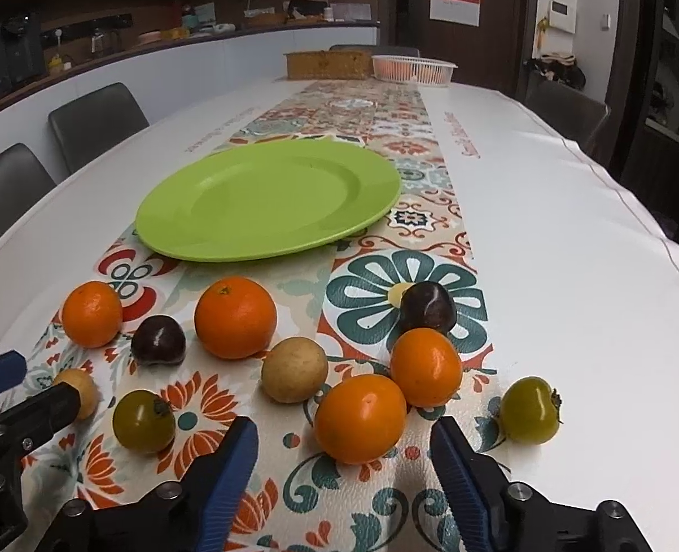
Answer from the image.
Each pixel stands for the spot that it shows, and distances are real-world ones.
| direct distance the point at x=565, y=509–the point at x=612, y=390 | 12 cm. |
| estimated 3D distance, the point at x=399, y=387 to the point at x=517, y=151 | 45 cm. |
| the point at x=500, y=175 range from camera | 35 cm. |
